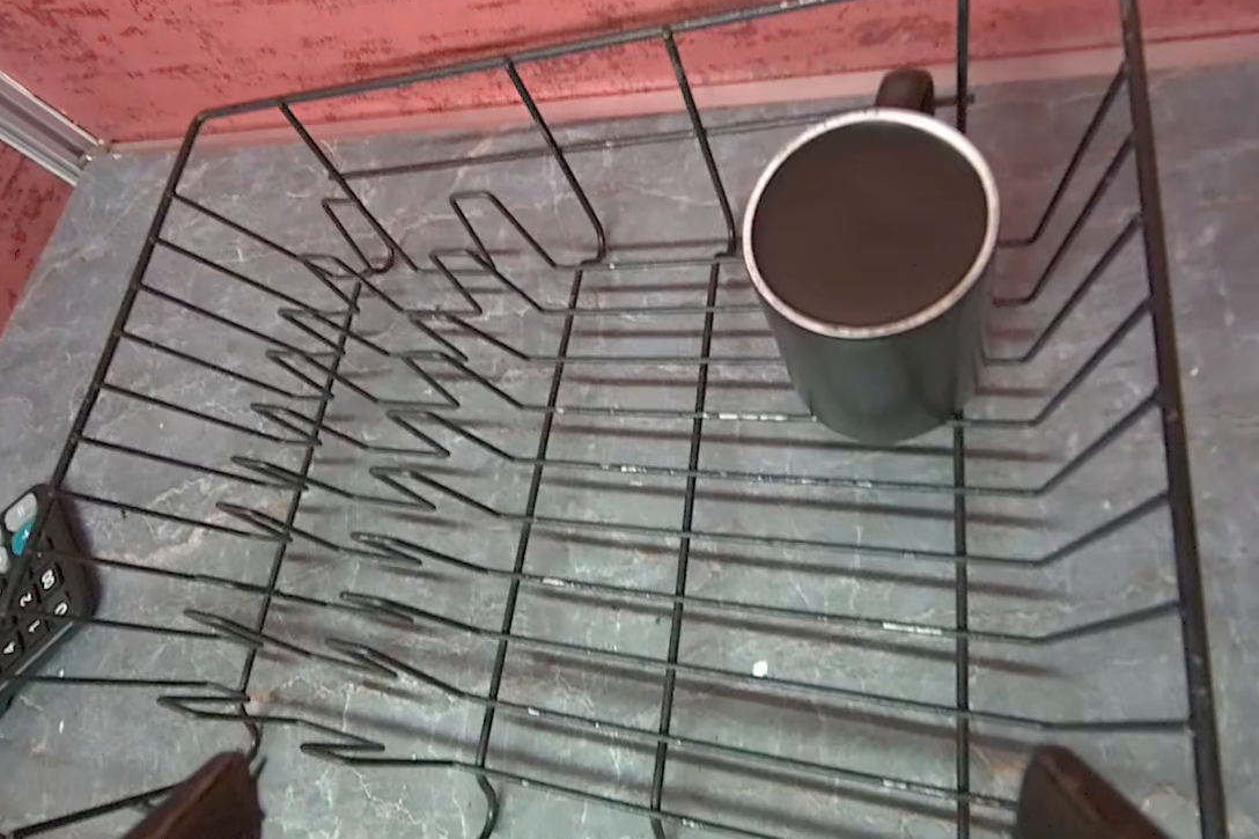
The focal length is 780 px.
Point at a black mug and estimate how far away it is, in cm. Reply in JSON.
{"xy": [874, 207], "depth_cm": 25.8}
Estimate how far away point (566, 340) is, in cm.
42.3
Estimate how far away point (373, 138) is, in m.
0.562
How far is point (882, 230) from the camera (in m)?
0.253
